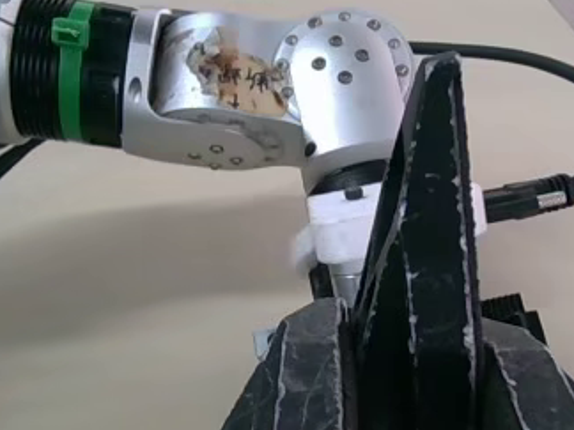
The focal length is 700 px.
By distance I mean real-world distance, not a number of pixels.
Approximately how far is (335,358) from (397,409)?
1.2cm

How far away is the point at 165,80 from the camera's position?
0.259 m

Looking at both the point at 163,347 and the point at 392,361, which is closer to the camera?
the point at 392,361

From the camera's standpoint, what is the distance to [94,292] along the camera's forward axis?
337 mm

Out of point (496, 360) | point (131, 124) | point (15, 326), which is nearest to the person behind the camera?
point (496, 360)

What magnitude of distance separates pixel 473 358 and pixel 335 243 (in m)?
0.167

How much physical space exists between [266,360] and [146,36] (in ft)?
0.672

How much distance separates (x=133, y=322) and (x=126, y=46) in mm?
128

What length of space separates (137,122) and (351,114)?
0.079 m

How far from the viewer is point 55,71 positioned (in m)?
0.257

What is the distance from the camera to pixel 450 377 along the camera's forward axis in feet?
0.243

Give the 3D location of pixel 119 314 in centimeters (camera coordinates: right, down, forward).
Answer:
(-7.6, 4.6, 32.6)

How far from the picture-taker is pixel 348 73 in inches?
9.96

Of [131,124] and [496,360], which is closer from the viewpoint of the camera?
[496,360]

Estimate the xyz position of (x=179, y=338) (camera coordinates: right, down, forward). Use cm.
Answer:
(-4.7, 5.6, 31.4)

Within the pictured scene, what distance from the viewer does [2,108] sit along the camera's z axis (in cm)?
26.2

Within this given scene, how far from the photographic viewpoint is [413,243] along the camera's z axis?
0.081 m

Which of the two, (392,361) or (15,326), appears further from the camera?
(15,326)

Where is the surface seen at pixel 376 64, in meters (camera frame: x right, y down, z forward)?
(0.034, -0.055, 0.255)

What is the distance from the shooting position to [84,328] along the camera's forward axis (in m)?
0.323

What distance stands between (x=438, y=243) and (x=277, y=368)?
24 mm

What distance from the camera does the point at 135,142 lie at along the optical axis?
0.269 metres

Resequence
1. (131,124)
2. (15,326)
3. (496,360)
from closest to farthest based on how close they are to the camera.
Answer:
(496,360) < (131,124) < (15,326)
